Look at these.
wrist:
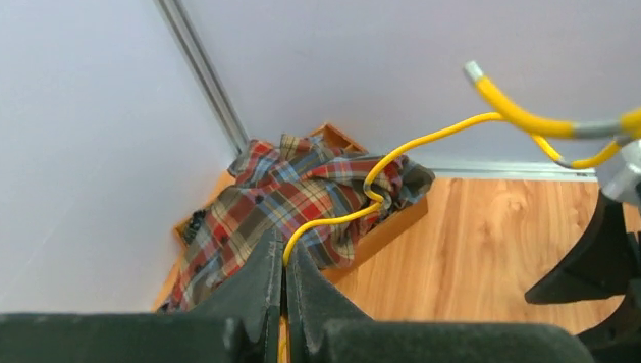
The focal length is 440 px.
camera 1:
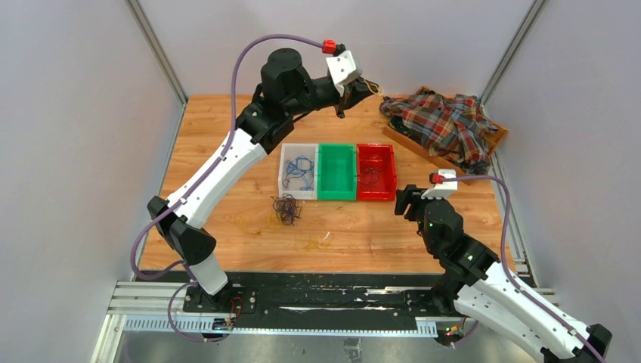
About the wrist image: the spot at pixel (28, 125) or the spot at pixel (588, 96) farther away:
The spot at pixel (588, 96).
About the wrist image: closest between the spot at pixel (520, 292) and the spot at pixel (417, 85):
The spot at pixel (520, 292).
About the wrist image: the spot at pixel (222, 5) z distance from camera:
0.697 m.
